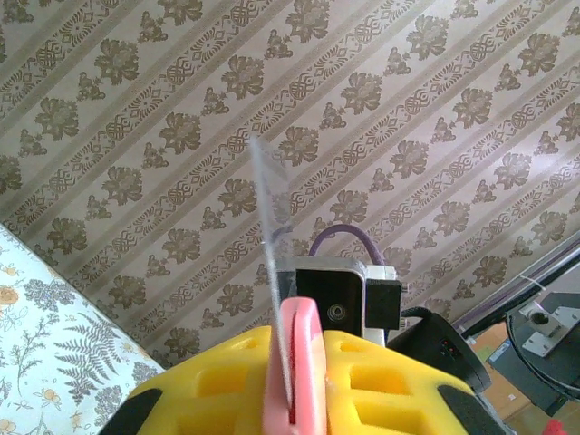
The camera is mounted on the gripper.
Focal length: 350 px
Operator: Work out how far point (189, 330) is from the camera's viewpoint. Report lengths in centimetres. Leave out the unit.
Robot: 66.6
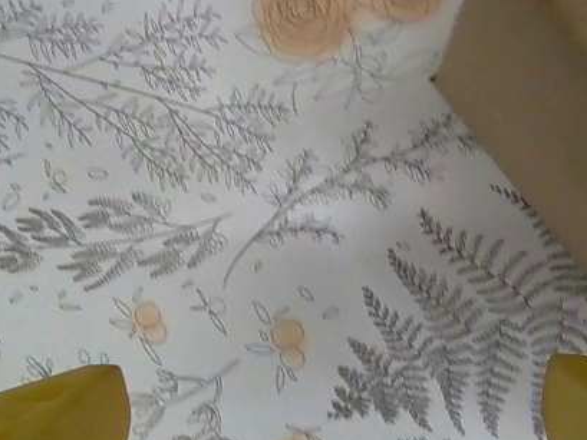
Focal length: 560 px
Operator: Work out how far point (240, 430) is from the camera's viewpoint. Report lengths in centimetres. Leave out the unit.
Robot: 23.4
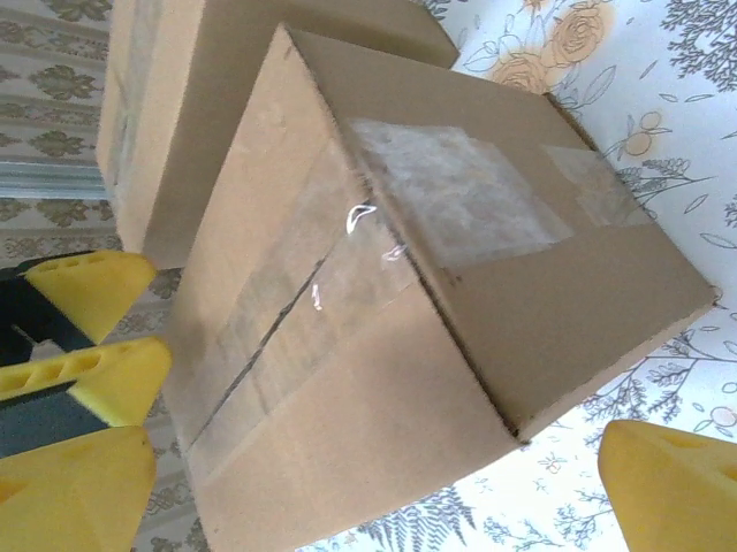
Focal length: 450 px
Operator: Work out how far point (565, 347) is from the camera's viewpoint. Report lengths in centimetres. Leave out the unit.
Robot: 10.9
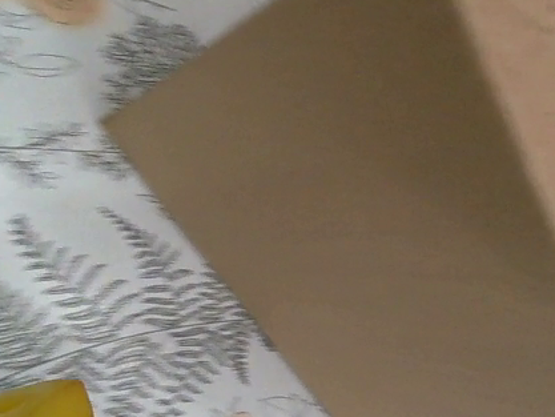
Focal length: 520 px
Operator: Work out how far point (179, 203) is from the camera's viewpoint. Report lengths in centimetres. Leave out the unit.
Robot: 20.6
